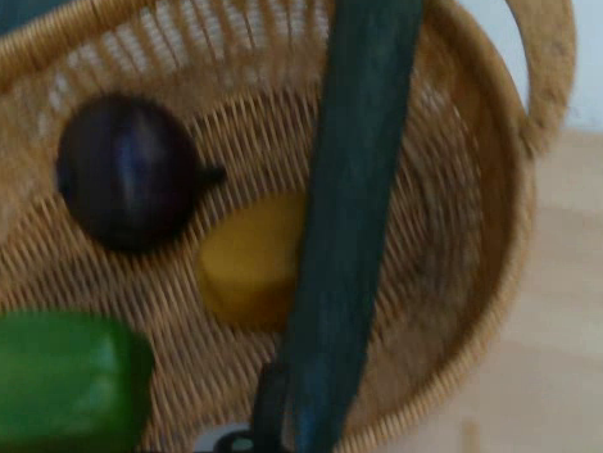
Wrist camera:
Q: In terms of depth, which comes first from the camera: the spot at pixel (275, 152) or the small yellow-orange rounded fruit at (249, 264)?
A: The small yellow-orange rounded fruit at (249, 264).
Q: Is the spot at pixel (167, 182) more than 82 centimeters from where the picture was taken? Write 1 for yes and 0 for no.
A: 0
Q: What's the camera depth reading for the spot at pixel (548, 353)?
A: Approx. 38.4 centimeters.
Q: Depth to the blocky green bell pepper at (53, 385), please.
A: Approx. 35.4 centimeters.
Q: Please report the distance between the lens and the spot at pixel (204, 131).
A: Approx. 44.9 centimeters.
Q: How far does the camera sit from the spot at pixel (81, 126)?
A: Approx. 38.2 centimeters.
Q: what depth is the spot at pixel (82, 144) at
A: Approx. 37.7 centimeters.
